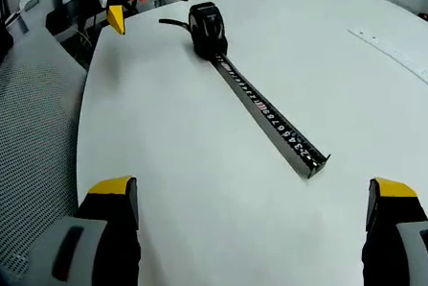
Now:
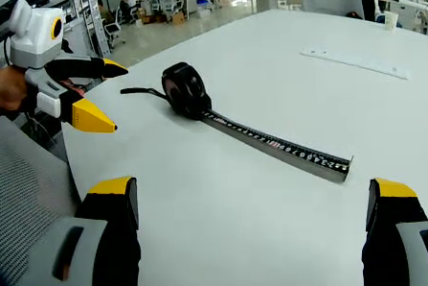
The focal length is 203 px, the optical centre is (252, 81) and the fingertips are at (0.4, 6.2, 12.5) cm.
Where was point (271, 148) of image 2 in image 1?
[256, 109]
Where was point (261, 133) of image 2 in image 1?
[255, 91]
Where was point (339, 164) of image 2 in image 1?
[312, 156]
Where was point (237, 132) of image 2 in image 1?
[235, 82]
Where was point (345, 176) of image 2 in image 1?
[310, 172]
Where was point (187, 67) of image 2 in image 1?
[212, 7]
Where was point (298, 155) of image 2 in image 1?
[276, 127]
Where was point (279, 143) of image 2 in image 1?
[266, 106]
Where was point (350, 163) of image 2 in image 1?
[326, 161]
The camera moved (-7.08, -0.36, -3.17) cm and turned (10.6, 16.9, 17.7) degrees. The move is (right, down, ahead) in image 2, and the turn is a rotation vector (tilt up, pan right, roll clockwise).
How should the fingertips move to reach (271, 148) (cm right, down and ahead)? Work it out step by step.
Same point in image 1: (256, 109)
Lens distortion: small
Corrected for the turn = (256, 109) rotated by (-10.6, -16.9, -17.7) degrees = (210, 157)
Shift in x = 210 - 271 = -61 px
Pixels from centre = 210 - 252 = -42 px
Depth = (focal length * move right - pixels from centre * move ahead) / shift = (203 * (-7.08) - (-42) * (-3.17)) / (-61) = (-1437.24 - 133.14) / (-61) = -1570.38 / (-61) = 25.7 cm
Right of the camera ≈ 2.5 cm
Down from the camera ≈ 8.8 cm
Offset = (right, down, depth) - fingertips = (2.5, 8.8, 25.7) - (0.4, 6.2, 12.5) = (2.1, 2.6, 13.2) cm
Between the fingers? no
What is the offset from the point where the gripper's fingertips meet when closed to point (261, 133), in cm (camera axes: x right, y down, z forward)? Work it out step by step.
Same point in image 1: (255, 91)
Lens distortion: small
Corrected for the turn = (255, 91) rotated by (-10.6, -16.9, -17.7) degrees = (203, 138)
Shift in x = 203 - 261 = -58 px
Pixels from centre = 203 - 252 = -49 px
Depth = (focal length * move right - pixels from centre * move ahead) / shift = (203 * (-7.08) - (-49) * (-3.17)) / (-58) = (-1437.24 - 155.33) / (-58) = -1592.57 / (-58) = 27.5 cm
Right of the camera ≈ 1.3 cm
Down from the camera ≈ 7.3 cm
Offset = (right, down, depth) - fingertips = (1.3, 7.3, 27.5) - (0.4, 6.2, 12.5) = (0.9, 1.1, 15.0) cm
Between the fingers? no
